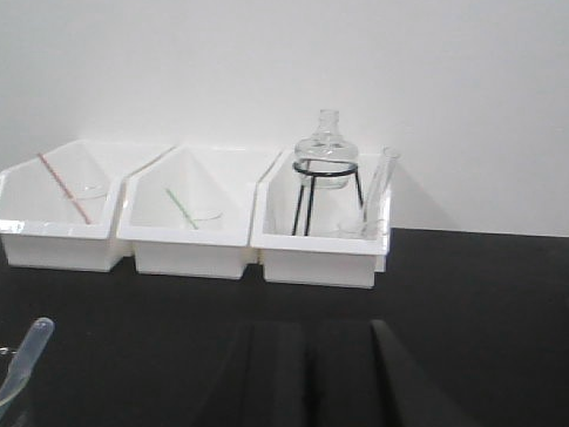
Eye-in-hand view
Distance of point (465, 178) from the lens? The depth is 0.82 meters.
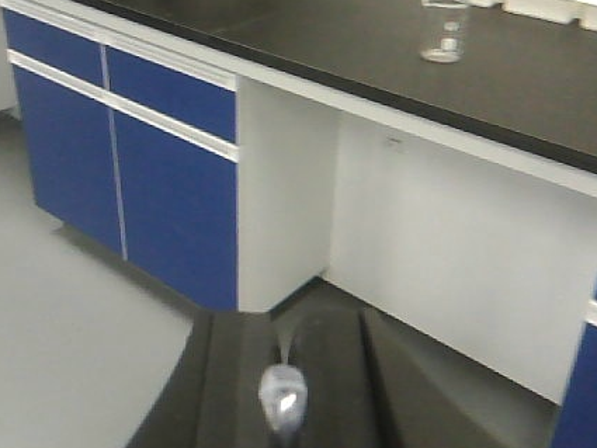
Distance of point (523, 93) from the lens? The depth is 1.02 meters.
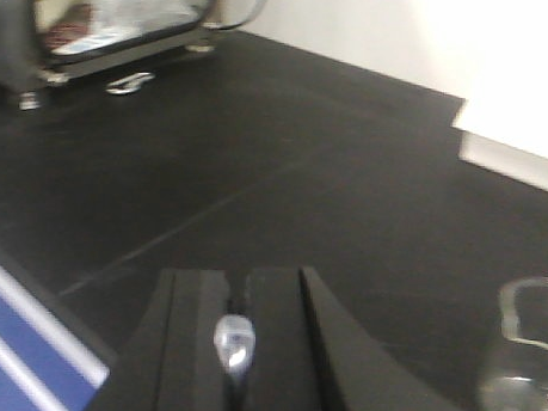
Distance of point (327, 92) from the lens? The depth is 0.98 meters.
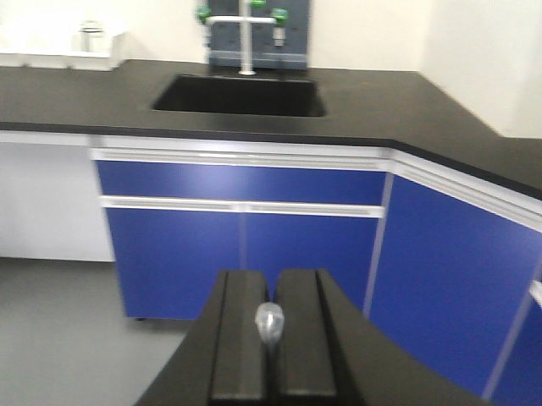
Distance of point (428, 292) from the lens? The depth is 1.09 meters.
